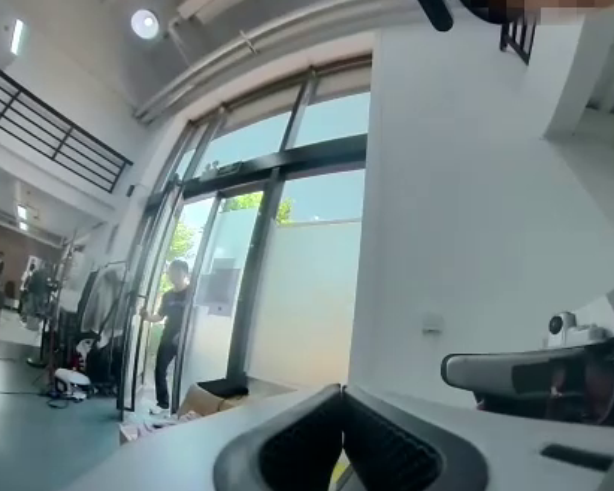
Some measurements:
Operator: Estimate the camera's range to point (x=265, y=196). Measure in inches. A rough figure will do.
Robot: 83
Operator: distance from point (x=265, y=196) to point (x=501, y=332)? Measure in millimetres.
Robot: 2019
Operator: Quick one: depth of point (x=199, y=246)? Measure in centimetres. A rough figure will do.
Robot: 225
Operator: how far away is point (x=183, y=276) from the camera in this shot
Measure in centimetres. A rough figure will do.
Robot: 222
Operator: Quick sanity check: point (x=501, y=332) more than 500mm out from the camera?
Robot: yes
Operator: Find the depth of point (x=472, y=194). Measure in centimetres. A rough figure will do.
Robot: 99
